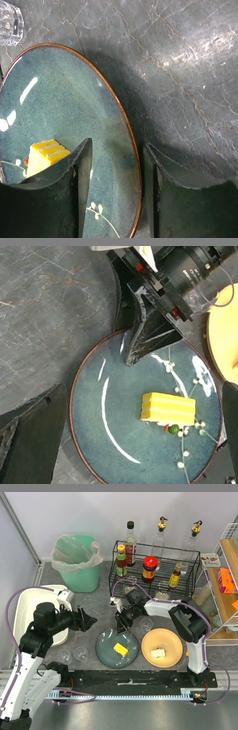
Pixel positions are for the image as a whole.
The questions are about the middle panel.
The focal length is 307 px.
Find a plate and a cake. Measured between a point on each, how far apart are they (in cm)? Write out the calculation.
Plate: at (111, 435), depth ≈ 36.6 cm
Cake: at (168, 407), depth ≈ 37.9 cm
Difference across the image ≈ 7.5 cm
Depth difference = 37.9 − 36.6 = 1.3 cm
Distance = √(difference across the image² + depth difference²) = √(7.5² + 1.3²) = 7.6 cm
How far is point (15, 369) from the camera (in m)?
0.35
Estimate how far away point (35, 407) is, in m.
0.11
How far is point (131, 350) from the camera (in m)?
0.36
